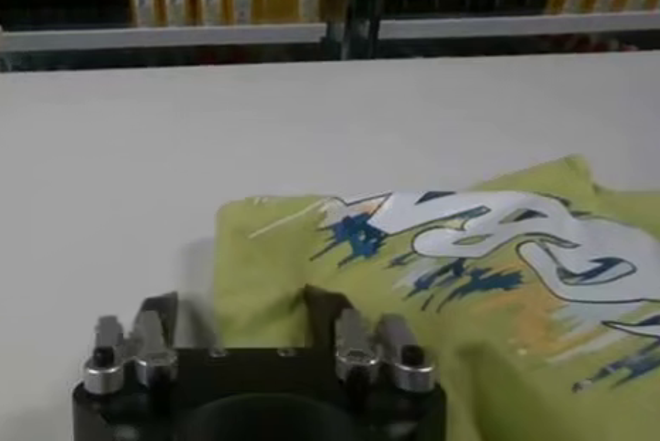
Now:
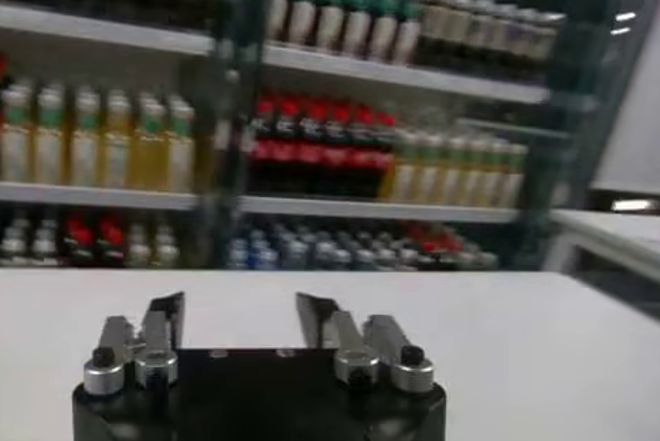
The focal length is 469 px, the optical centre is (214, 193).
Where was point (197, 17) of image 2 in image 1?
out of view
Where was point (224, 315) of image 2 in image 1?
[389, 91]
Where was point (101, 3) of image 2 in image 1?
out of view
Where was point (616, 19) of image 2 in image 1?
out of view
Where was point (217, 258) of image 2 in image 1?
hidden
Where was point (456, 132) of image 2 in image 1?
out of view
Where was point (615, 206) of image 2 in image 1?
out of view
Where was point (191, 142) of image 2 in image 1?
out of view
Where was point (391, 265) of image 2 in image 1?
hidden
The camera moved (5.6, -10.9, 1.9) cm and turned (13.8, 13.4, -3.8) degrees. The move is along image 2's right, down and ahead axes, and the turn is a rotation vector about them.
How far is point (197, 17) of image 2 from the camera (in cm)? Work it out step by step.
Match in image 1: out of view, so can't triangulate
Depth ≈ 104.7 cm
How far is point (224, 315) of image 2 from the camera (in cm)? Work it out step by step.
Match in image 1: (389, 91)
Lens distortion: small
Corrected for the turn = (389, 91) rotated by (-13.8, -13.4, 3.8) degrees = (272, 216)
Parallax in y = 216 − 315 = -99 px
Pixels from centre = 216 − 193 = 23 px
Depth = (focal length × move down − pixels from centre × move ahead) ÷ parallax = (469 × (-10.9) − 23 × 1.9) ÷ (-99) = (-5112.1 − 43.7) ÷ (-99) = -5155.8 ÷ (-99) = 52.1 cm
